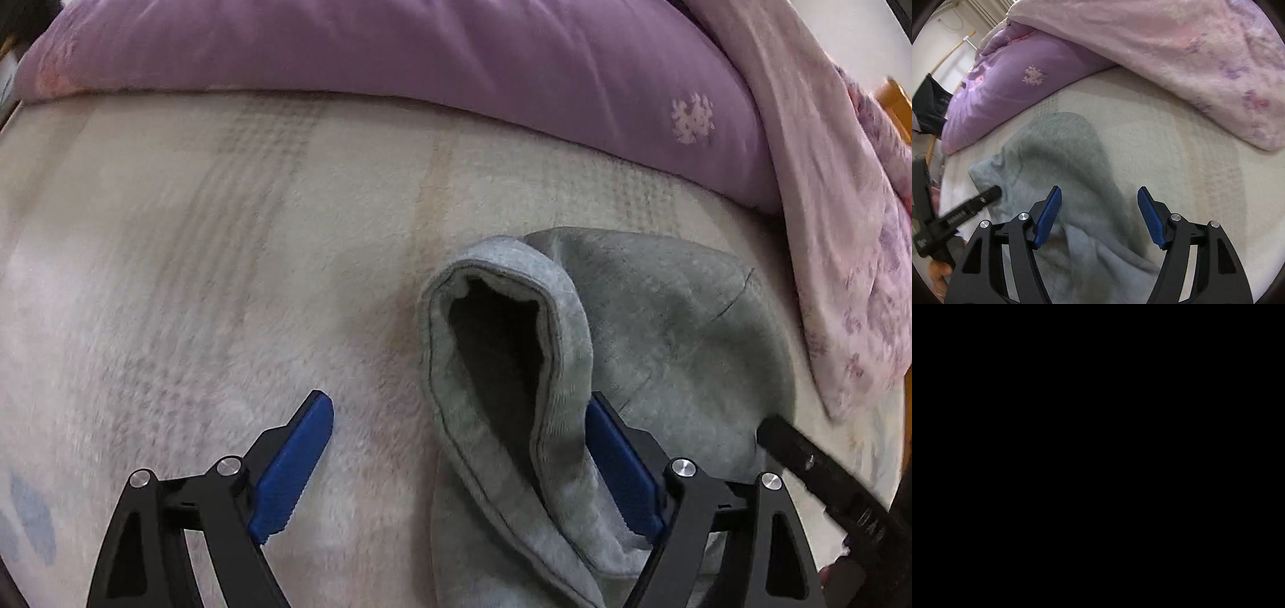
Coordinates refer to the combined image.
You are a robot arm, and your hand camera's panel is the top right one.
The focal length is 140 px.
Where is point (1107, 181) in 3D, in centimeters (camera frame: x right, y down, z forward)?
(0.8, 2.8, 13.2)

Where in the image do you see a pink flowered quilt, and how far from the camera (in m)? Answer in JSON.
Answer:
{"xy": [1192, 58], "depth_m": 0.105}

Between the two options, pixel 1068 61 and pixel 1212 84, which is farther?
pixel 1068 61

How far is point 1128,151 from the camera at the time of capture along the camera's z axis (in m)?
0.150

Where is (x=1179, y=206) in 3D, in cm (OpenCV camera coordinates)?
(7.7, 5.2, 11.4)

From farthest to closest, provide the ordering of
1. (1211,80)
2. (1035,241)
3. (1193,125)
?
(1193,125) → (1211,80) → (1035,241)

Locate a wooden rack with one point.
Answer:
(946,57)

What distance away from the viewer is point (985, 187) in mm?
155

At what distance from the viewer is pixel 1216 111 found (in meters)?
0.111

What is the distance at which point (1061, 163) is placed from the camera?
0.471ft

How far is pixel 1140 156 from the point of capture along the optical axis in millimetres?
144

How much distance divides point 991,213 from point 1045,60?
0.798ft

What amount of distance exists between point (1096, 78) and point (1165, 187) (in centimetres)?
18.2

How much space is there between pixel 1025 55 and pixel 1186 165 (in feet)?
0.905

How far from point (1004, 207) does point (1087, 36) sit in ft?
0.823

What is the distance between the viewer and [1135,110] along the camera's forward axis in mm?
165

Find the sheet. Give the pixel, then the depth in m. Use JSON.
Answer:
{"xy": [1180, 144], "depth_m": 0.134}

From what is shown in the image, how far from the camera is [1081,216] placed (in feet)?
0.406

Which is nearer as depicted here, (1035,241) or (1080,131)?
(1035,241)

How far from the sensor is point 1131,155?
14.8 cm
